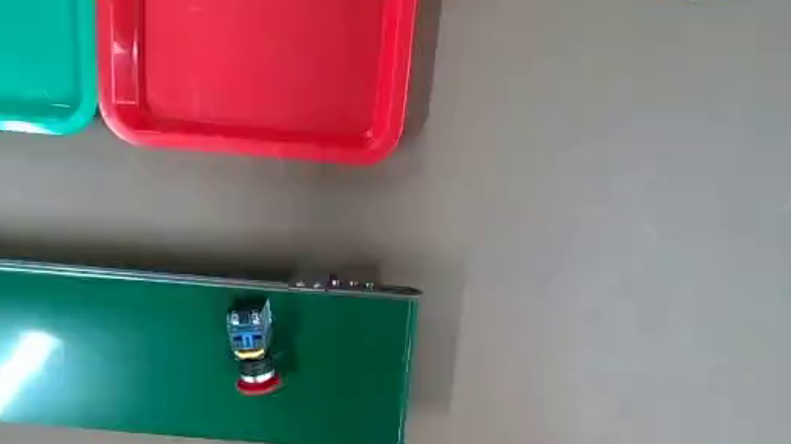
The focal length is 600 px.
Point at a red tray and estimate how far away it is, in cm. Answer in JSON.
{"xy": [258, 22], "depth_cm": 51.4}
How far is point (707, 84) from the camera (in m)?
0.525
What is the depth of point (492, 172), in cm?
54.9
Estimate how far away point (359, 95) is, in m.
0.529
